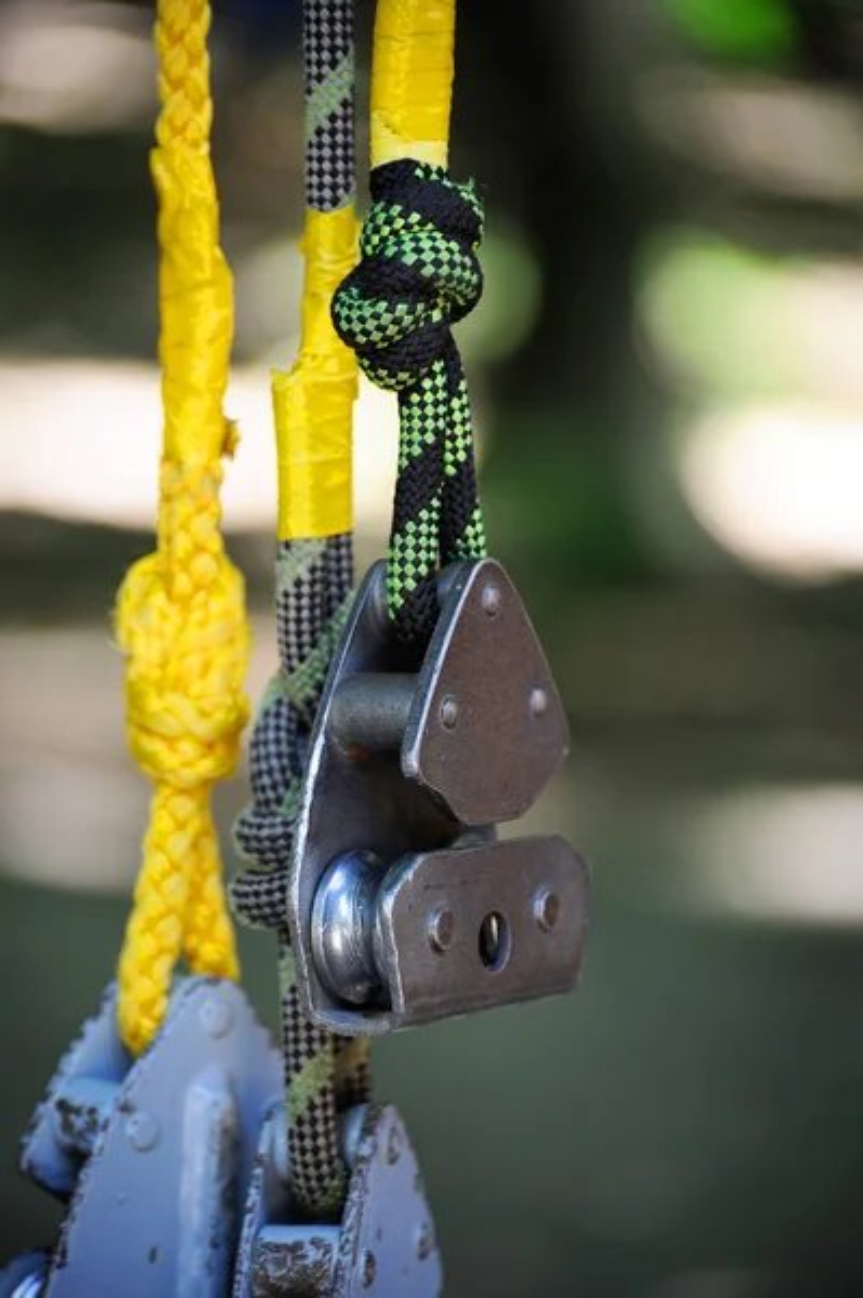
The black and green knot at pixel (420, 371) appears at a camera distance of 78.2 centimeters.
Looking through the camera, the metal pulley block at pixel (431, 820) is about 79.9 centimeters away.
From the lens, the metal side plate at pixel (353, 805) is about 77.4 centimeters away.
Straight-line distance, the metal pulley block at pixel (431, 820) to the point at (206, 740): 11.4 centimeters.
Between the point at (158, 632) and the point at (448, 890), the one lying at greater depth is the point at (158, 632).
Between the point at (206, 740) and the point at (412, 591), the one more in the foreground is the point at (412, 591).
Seen from the camera, the yellow tape wrap at pixel (316, 392) lies at a depth of 83.9 centimeters.
